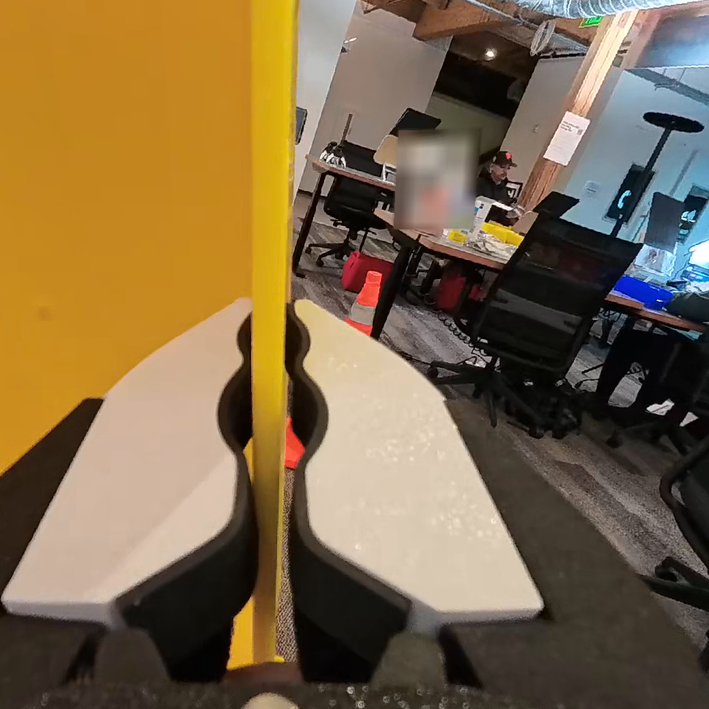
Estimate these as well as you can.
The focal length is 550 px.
What depth does the camera see the point at (x=499, y=363) at? Round it.

312 centimetres

Camera-wise, the point at (x=218, y=169) or the point at (x=403, y=533), which is closer?

the point at (x=403, y=533)

Camera distance of the point at (x=82, y=396)? Round it.

19 centimetres

What's the length of the vector from the point at (x=52, y=368) to the point at (x=204, y=586)? Round it.

16 centimetres

Could you estimate how far the point at (x=204, y=586) is from the camera? Round it.

7 centimetres

